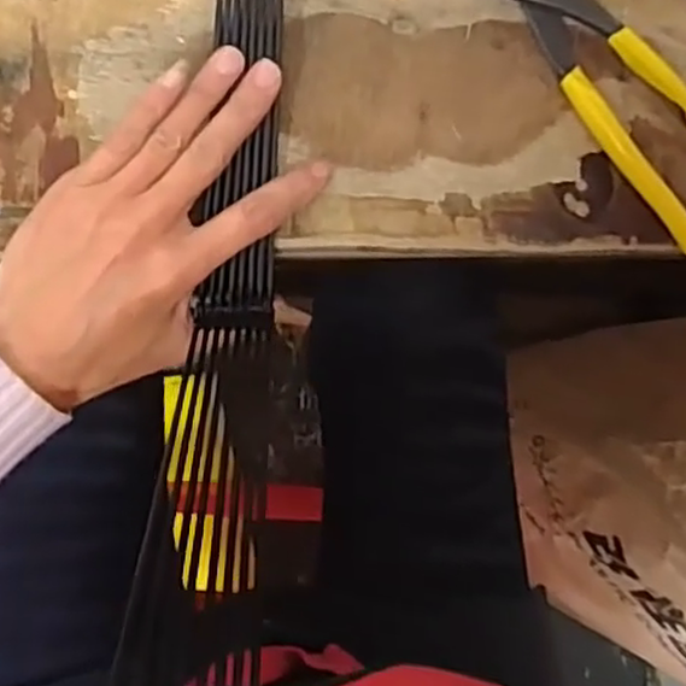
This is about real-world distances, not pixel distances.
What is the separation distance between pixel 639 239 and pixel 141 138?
24.6cm

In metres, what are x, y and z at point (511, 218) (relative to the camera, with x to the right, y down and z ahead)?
(0.081, -0.062, 0.414)

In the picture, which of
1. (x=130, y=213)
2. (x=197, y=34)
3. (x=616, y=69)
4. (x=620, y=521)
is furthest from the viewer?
(x=620, y=521)

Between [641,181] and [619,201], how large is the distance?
0.01 m

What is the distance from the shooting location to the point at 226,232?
0.36 metres

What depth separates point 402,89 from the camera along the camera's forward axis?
406mm

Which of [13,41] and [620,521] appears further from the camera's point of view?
[620,521]

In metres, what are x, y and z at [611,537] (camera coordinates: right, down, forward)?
(0.222, 0.159, 0.742)

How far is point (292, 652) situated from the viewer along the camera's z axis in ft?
1.58

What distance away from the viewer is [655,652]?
0.84 meters

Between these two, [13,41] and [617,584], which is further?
[617,584]

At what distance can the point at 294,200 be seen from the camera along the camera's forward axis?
0.38 meters

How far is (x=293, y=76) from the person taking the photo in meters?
0.39

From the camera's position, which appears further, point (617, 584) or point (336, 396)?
point (617, 584)

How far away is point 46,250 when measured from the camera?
0.35 metres

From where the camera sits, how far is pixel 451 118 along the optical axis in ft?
1.34

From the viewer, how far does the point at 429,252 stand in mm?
408

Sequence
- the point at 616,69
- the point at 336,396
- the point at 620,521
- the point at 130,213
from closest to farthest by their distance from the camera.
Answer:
the point at 130,213
the point at 616,69
the point at 336,396
the point at 620,521

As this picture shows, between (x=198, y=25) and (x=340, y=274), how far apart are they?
0.638 feet

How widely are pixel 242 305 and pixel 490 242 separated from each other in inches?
4.87

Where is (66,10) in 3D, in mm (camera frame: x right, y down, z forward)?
(-128, -155, 370)

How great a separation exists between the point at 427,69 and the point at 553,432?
19.47 inches

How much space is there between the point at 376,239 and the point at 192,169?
3.79 inches
